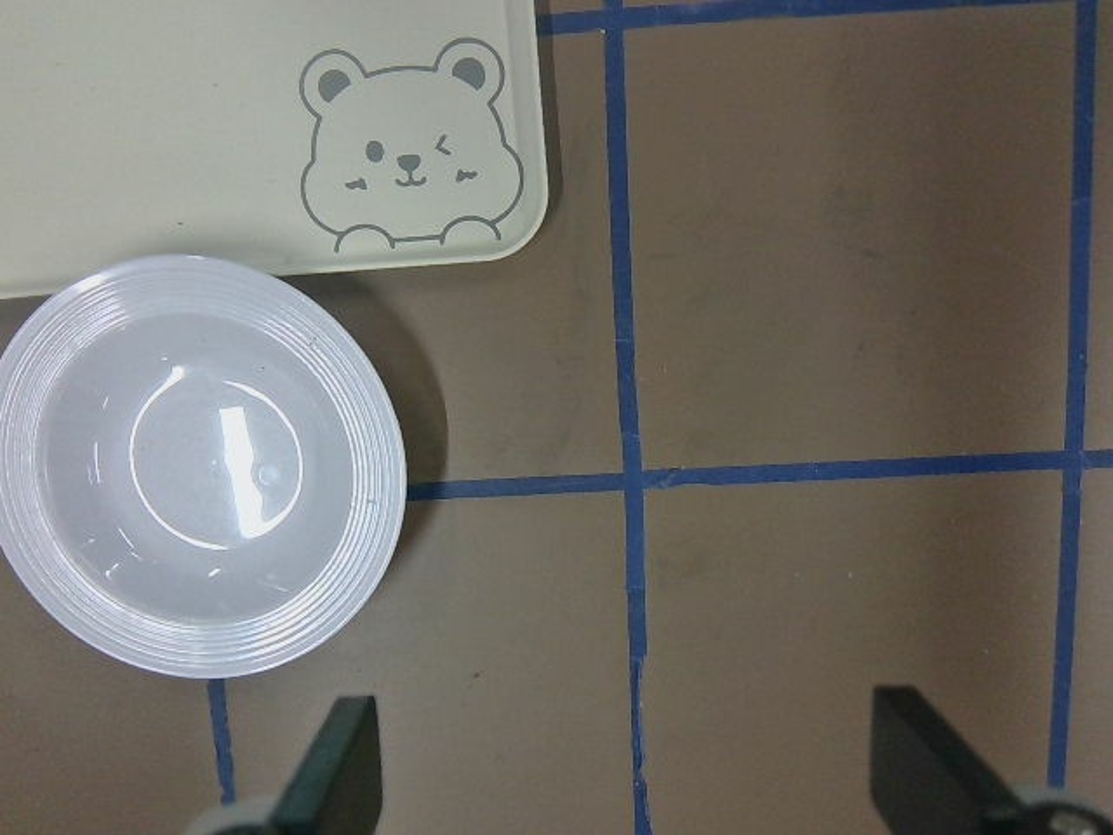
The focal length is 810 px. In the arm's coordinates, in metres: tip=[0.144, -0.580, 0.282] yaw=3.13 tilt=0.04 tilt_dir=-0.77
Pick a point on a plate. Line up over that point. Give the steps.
Plate: at (35, 453)
Going straight down, the gripper lands at: (598, 479)
Gap right in the image ≈ -0.293 m
Gap up in the image ≈ 0.024 m
Image right, in the arm's axes = (cos(yaw), sin(yaw)) = (cos(3.13), sin(3.13)) = (-1.000, 0.012)
Image up, in the arm's axes = (-sin(yaw), cos(yaw)) = (-0.012, -1.000)
Move = gap right × image right + gap up × image up = -0.293 × (-1.000, 0.012) + 0.024 × (-0.012, -1.000) = (0.293, -0.028) m
Target = tip + move = (0.144, -0.580) + (0.293, -0.028) = (0.437, -0.608) m
Length of the move = √(0.293² + (-0.028)²) = 0.294 m
Lined up before moving (within 0.02 m)? 0.294 ≥ 0.02, so no
